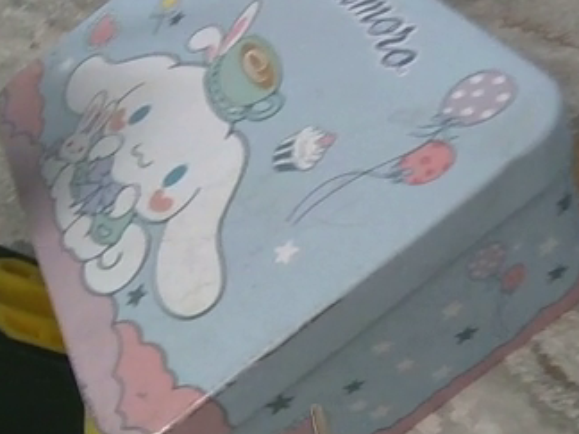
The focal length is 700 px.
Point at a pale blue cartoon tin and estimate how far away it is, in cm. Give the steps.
Pixel: (295, 179)
Opposite edges: (72, 361), (490, 37)
Span in the image = sqrt((490 - 72)**2 + (361 - 37)**2) = 529 px
Real span ~ 12.3 cm
Depth = focal length * real span / span in the image = 700 * 12.3 / 529 = 16.3 cm
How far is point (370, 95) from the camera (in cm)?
16.6
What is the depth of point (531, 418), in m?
0.195
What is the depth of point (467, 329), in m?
0.182
